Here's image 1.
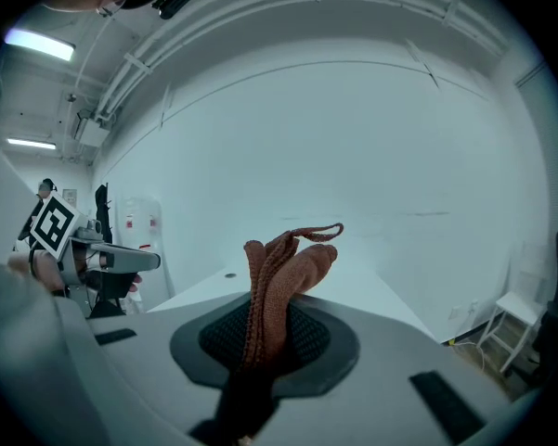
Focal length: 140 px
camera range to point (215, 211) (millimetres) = 875
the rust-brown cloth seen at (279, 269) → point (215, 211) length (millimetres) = 888
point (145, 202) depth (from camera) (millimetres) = 936
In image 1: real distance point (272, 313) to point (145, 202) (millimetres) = 1468
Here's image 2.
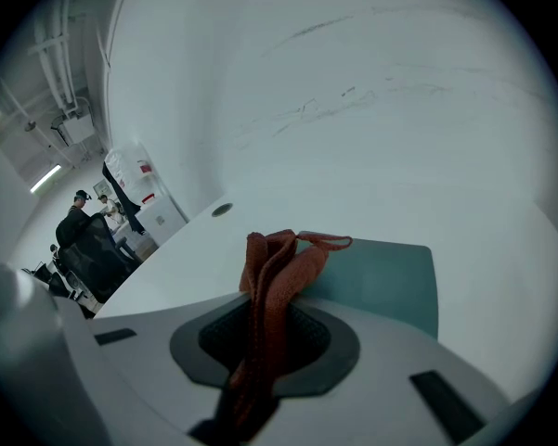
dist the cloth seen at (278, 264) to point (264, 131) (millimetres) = 312
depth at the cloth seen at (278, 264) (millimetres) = 101
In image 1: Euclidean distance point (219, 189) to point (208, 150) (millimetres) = 326
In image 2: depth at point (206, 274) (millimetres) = 201
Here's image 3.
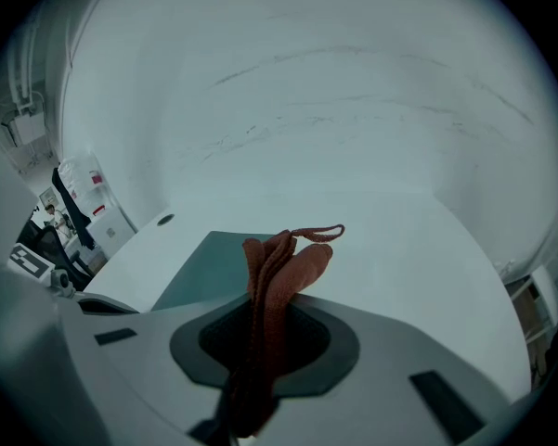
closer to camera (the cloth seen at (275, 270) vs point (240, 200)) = cloth seen at (275, 270)
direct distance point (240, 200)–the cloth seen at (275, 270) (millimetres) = 321
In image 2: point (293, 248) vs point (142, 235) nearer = point (293, 248)
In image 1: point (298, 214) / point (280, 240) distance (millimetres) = 651
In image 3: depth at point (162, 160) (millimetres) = 386
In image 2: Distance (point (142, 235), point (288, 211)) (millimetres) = 2838
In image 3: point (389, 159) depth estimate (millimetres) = 254
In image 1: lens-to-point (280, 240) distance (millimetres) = 111
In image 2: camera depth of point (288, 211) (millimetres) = 263
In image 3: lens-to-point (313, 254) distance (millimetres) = 105
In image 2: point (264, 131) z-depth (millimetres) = 292
